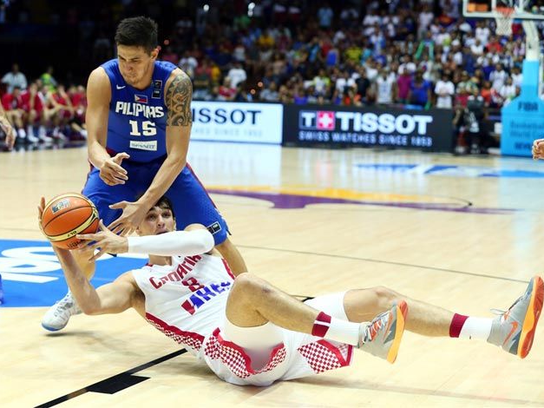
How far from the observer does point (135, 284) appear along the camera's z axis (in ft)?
15.7

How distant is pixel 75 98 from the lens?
2197cm

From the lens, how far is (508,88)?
2079cm

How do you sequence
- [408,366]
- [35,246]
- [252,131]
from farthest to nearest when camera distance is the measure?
[252,131], [35,246], [408,366]

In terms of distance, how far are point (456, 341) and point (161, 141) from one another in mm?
2163

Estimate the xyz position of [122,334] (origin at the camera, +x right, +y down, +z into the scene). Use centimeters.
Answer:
(-88, 77, 549)

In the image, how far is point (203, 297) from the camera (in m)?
4.66

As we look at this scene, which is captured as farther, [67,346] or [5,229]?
[5,229]

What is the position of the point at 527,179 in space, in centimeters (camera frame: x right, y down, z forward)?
(416, -40, 1521)

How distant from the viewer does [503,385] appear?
464 cm

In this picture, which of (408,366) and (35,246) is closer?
(408,366)

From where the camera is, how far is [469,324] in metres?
4.26

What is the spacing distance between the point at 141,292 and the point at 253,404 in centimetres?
92

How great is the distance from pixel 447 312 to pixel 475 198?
27.9 feet

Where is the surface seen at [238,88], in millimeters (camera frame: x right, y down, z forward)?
(-877, -2979, 24188)

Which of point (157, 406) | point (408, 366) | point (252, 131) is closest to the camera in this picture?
point (157, 406)

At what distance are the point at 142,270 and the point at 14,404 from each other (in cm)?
103

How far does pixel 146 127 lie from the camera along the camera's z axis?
5712mm

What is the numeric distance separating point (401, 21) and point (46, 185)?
14789 mm

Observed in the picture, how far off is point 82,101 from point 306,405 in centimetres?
1895

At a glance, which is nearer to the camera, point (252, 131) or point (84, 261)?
point (84, 261)

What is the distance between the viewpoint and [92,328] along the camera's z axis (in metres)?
5.61

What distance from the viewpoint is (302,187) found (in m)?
13.5
